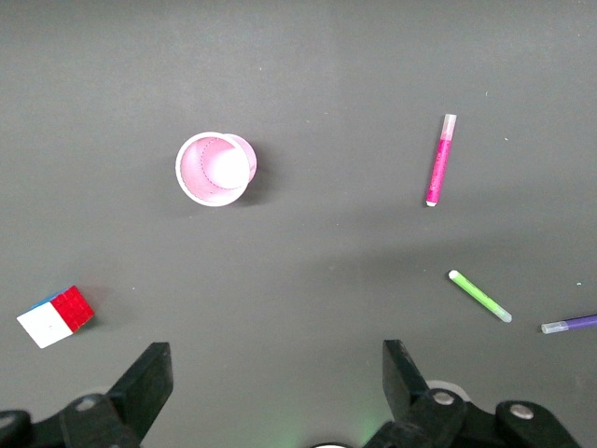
Determine the distance from the pink cup at [215, 168] to the colour cube at [56, 315].
A) 13 inches
B) 7 inches
-> A
I'm checking: the colour cube at [56, 315] further than 30 inches from the camera?
A) Yes
B) No
-> B
How much is the distance from pixel [346, 413] to pixel [452, 396]?
A) 13 inches
B) 24 inches
C) 92 inches
D) 47 inches
-> B
Quick check: how far is pixel [417, 302] from pixel [580, 312]?
A) 11 inches
B) 5 inches
C) 7 inches
D) 16 inches
-> A
How far does the camera sit from pixel [378, 148]?
A) 36 inches
B) 21 inches
-> B
Depth estimate for the pink cup at [215, 168], please.
A) 21 inches
B) 15 inches
-> A
Depth to pixel [53, 389], please.
A) 25 inches
B) 43 inches
-> A
Find out if pixel [346, 413] is farther than 11 inches from the camera
A) Yes
B) No
-> A
